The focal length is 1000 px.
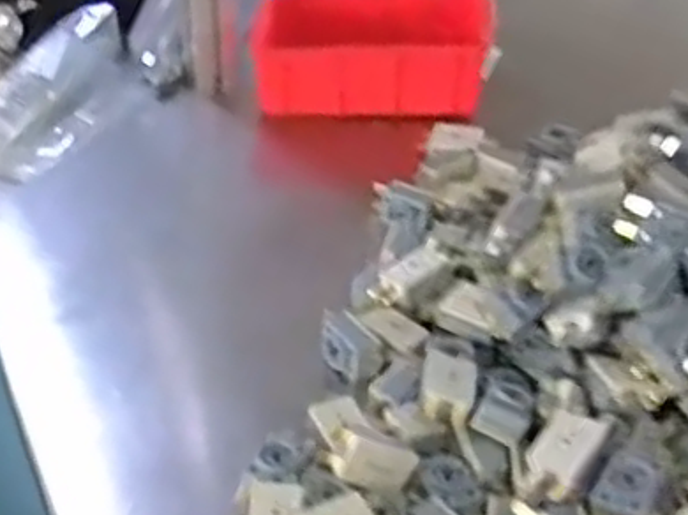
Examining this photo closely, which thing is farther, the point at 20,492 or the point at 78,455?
the point at 78,455

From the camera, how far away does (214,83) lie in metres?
0.977

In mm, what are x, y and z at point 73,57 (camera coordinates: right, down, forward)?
(-253, -187, 938)

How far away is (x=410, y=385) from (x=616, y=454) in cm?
12.4

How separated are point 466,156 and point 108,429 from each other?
59.2 centimetres

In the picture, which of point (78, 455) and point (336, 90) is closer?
point (336, 90)

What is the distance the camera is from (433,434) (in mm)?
566

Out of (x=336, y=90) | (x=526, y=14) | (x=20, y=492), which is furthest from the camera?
(x=526, y=14)

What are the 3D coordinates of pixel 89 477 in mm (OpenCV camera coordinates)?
(-315, 272, 1199)

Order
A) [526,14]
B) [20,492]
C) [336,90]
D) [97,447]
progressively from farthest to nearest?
[526,14] → [97,447] → [336,90] → [20,492]

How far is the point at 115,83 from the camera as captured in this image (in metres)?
0.963

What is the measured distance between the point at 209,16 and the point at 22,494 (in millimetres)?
529

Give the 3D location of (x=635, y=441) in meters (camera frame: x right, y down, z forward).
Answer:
(0.148, 0.097, 0.545)

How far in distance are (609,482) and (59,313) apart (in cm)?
77.5

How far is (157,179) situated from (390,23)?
0.277 metres

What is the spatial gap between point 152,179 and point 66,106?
158 mm

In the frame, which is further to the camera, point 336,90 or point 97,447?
point 97,447

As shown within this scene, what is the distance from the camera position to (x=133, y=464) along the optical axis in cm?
118.8

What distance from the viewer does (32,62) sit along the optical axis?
91.0 centimetres

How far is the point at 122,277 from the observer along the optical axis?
1123mm

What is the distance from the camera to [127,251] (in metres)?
1.106

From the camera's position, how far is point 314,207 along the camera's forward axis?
1026mm

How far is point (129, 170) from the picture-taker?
3.439 ft
